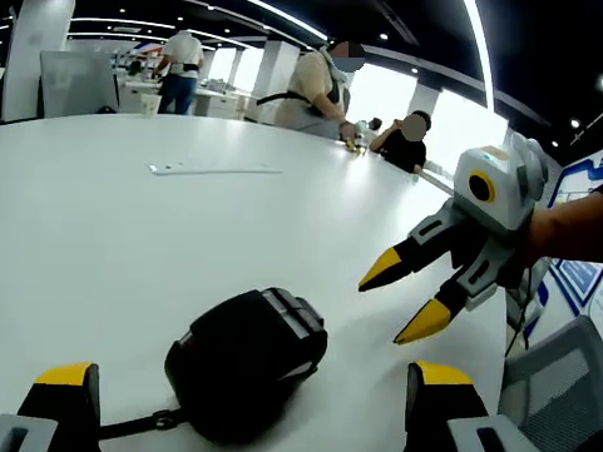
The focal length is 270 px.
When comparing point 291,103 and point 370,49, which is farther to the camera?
point 370,49

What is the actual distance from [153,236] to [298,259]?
0.574ft

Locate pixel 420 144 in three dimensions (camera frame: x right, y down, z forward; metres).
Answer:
(0.956, -0.645, 1.880)

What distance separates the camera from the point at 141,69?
3.60 meters

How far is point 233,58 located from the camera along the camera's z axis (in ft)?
17.65

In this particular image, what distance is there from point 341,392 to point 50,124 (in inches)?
37.68

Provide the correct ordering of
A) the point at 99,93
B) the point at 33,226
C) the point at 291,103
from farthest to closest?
the point at 291,103
the point at 99,93
the point at 33,226

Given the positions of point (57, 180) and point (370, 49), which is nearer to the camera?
point (57, 180)

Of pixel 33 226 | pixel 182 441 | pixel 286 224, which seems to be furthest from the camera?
pixel 286 224

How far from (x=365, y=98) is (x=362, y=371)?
6.12m

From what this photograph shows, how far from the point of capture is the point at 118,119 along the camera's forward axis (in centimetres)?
66.9

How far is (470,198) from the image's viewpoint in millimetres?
198

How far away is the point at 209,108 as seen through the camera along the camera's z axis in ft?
10.55

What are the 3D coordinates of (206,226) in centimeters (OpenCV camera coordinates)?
(-11.9, -0.1, 31.6)

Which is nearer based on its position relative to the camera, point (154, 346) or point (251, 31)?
point (154, 346)

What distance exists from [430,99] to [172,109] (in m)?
4.72

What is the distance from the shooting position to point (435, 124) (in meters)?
4.58

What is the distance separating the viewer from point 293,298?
131 mm

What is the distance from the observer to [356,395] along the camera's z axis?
0.18 meters

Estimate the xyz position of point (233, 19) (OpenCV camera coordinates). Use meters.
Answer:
(-1.192, -4.402, 4.186)

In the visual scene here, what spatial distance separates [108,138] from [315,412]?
674 mm

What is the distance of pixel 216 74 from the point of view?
18.060 ft

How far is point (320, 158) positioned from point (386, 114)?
16.578 feet
